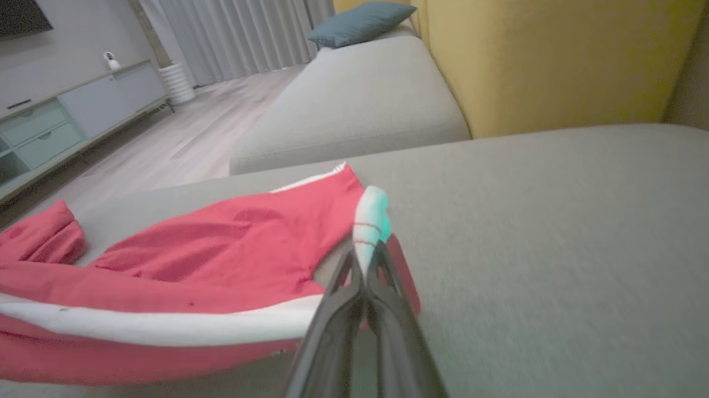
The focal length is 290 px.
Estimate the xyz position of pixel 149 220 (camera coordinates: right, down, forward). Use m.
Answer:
(-0.304, 0.032, 0.436)

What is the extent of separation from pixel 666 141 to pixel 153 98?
3.39 metres

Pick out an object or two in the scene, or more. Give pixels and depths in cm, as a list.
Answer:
- low cabinet (58, 119): 194.8 cm
- garment (219, 249): 30.6 cm

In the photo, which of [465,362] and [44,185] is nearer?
[465,362]

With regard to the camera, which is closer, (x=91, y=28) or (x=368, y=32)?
(x=368, y=32)

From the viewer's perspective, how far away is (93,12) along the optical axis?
2638 mm

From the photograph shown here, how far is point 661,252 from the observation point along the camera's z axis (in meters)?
0.21

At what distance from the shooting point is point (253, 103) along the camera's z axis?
256.3cm

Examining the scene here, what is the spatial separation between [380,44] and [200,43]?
325.6 cm

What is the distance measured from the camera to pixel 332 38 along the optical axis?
1569 millimetres

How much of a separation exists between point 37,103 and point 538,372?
9.109 feet

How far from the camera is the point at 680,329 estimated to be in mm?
164

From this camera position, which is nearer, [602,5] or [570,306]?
[570,306]

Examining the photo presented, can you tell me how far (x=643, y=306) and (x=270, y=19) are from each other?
404.8 cm

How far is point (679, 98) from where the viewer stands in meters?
0.46

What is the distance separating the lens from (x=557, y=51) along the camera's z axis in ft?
1.47

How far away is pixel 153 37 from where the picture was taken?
3.01 meters

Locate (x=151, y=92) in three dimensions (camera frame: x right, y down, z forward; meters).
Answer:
(-1.837, -0.967, 2.747)
